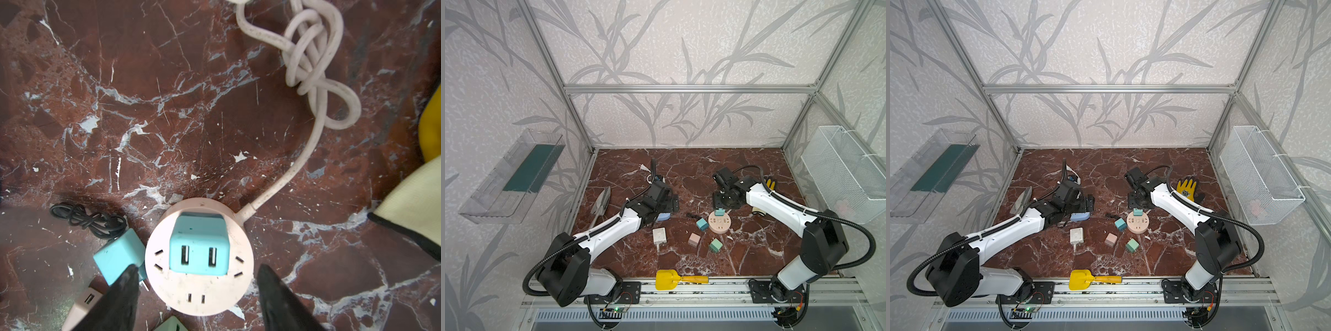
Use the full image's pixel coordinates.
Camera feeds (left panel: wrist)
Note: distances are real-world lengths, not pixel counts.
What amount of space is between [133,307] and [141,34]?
20.4 centimetres

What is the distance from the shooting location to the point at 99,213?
0.173 m

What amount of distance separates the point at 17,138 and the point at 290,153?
286 mm

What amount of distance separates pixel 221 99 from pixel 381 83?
0.484 feet

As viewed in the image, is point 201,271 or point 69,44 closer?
point 201,271

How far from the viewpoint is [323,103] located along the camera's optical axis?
172mm

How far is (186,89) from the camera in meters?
0.180

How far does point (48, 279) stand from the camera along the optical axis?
191 millimetres

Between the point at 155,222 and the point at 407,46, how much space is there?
0.932ft

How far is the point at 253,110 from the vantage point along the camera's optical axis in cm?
18.7

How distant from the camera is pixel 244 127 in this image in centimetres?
18.8

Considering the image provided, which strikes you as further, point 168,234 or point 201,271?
point 168,234

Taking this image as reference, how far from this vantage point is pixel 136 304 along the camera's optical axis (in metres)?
0.086

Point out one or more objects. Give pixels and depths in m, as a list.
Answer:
- round pink power strip [196, 301]: 0.174 m

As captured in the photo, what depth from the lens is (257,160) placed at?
193 millimetres

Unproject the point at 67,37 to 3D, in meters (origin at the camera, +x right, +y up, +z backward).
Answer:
(-0.151, 0.118, -0.166)

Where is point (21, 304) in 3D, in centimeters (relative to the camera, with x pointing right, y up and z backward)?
(-23.9, -15.5, -19.2)

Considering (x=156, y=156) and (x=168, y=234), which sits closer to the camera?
(x=168, y=234)
